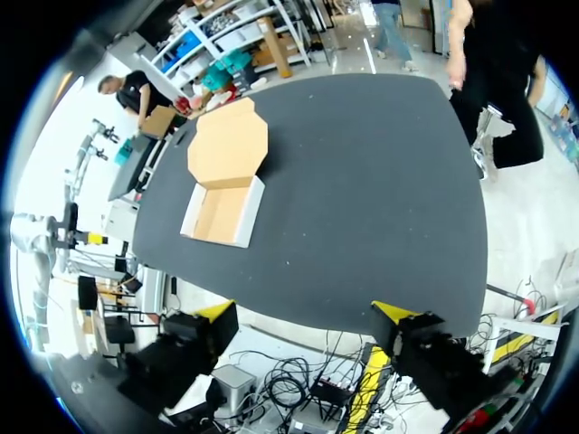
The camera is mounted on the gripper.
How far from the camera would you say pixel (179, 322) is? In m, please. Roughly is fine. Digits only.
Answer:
0.06
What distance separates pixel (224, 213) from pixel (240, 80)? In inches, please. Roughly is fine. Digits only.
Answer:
103
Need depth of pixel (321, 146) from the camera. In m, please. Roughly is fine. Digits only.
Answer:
0.38
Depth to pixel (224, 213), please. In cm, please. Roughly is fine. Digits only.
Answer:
42
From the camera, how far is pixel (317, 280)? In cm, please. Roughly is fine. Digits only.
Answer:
31
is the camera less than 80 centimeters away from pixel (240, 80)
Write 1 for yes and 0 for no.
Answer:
0
